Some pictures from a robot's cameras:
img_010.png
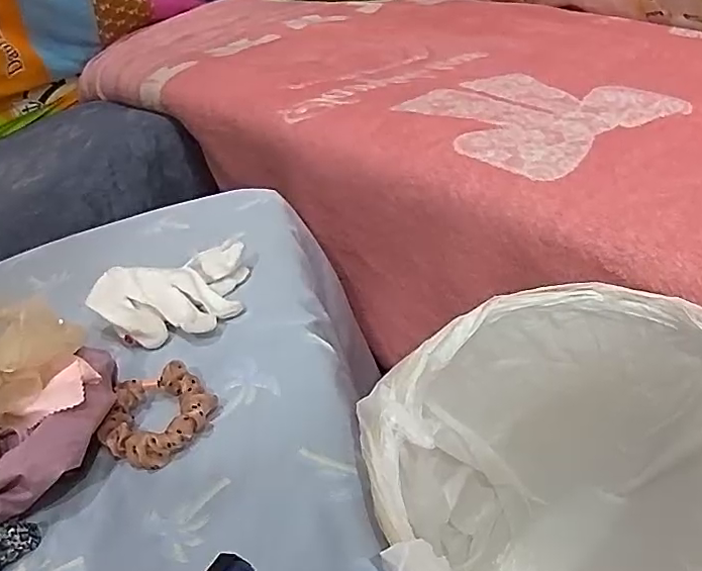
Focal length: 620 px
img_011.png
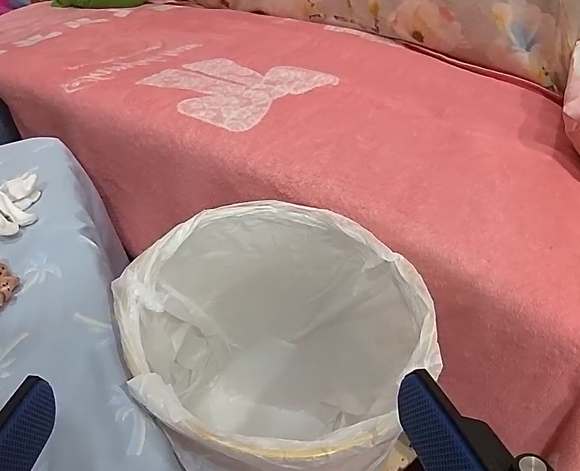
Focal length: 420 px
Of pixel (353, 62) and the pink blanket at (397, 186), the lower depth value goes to the pink blanket at (397, 186).
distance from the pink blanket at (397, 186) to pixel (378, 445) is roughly 0.262 metres
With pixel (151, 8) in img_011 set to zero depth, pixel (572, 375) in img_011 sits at -0.716 metres.
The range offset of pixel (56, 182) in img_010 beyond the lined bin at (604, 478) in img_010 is 0.370 metres.
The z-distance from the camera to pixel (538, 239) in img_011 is 0.391 metres.
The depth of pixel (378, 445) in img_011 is 0.238 metres.
